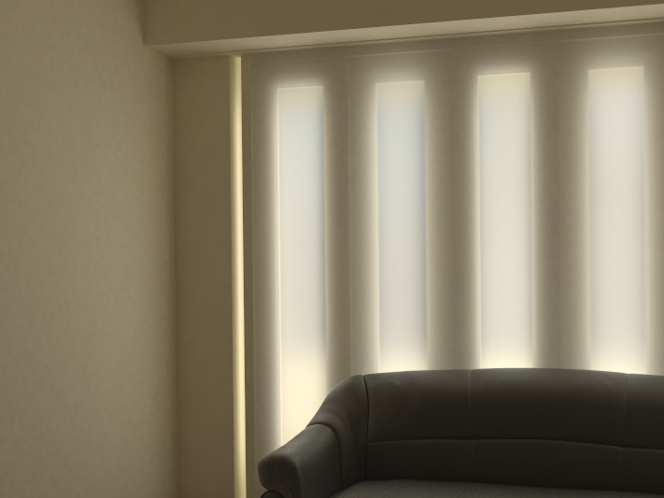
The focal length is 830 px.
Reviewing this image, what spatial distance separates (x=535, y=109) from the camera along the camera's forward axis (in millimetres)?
4118

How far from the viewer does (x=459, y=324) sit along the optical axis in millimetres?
4236

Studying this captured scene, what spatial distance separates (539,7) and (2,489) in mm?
3142

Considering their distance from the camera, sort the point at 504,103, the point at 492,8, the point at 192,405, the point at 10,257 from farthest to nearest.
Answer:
the point at 192,405, the point at 504,103, the point at 492,8, the point at 10,257

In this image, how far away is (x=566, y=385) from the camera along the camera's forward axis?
3736 millimetres

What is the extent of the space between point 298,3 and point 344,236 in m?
1.22

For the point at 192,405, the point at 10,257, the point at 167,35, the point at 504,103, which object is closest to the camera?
the point at 10,257

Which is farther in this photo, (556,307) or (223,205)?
(223,205)

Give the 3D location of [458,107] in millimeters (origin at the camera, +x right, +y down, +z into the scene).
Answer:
(650, -727, 4241)

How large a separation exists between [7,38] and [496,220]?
2378mm

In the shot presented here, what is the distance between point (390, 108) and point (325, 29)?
1.74ft

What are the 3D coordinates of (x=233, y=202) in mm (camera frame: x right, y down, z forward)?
(-551, -261, 4691)

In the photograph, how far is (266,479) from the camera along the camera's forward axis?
3.46m

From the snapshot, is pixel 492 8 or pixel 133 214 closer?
pixel 492 8

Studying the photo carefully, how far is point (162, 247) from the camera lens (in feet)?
15.2

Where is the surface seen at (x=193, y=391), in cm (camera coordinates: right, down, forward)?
(-78, 81, 474)

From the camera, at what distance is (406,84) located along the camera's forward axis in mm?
4328

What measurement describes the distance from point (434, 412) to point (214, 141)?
6.46ft

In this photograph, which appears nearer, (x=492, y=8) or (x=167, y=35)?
(x=492, y=8)

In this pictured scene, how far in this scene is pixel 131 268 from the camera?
435 cm

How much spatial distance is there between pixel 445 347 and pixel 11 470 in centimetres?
209

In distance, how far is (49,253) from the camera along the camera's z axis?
3.74 m

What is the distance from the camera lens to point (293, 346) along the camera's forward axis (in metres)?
4.53
